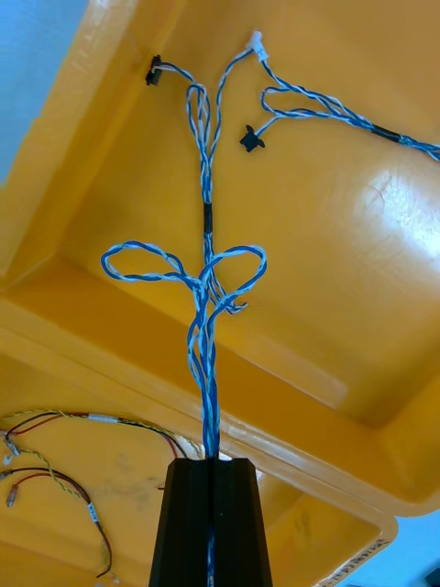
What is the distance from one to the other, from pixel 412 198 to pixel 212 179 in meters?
0.13

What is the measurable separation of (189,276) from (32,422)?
182mm

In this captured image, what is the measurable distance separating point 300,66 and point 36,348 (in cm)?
21.0

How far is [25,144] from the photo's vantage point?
150 millimetres

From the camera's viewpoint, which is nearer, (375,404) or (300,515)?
(375,404)

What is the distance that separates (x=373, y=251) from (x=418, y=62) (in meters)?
0.11

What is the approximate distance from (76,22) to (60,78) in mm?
75

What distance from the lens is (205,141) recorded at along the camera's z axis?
0.683 ft

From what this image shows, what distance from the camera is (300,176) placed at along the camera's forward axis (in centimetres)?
22.2

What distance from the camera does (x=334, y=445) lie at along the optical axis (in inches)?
10.23

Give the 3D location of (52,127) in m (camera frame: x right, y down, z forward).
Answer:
(-0.066, -0.069, 0.148)

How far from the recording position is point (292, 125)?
0.688 ft

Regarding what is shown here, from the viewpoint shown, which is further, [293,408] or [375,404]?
[375,404]

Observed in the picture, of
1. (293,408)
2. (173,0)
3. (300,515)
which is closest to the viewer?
(173,0)

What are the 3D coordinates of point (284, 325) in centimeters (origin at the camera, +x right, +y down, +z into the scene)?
(5.3, 2.3, 26.6)

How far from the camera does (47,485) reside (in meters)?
0.32

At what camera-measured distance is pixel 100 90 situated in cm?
14.7

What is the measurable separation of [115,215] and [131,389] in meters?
0.11

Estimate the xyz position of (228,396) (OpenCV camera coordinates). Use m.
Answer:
(0.010, 0.066, 0.230)

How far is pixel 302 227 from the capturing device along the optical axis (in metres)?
0.24

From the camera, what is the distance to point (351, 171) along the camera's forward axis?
0.728ft

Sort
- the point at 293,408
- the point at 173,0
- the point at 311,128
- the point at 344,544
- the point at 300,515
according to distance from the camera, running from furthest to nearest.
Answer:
the point at 300,515 → the point at 344,544 → the point at 293,408 → the point at 311,128 → the point at 173,0

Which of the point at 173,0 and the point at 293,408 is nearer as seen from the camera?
the point at 173,0
